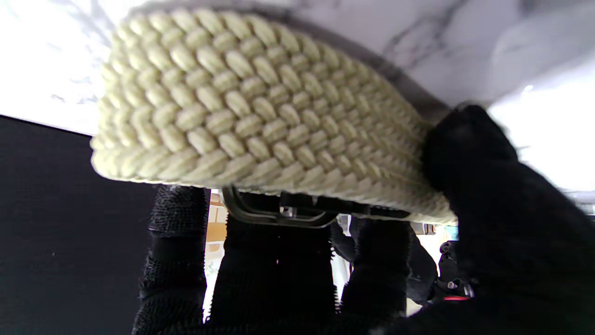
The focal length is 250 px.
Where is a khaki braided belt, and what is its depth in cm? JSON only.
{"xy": [240, 107], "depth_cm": 5.2}
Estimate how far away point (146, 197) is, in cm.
17.3
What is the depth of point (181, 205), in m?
0.100
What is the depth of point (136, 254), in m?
0.166
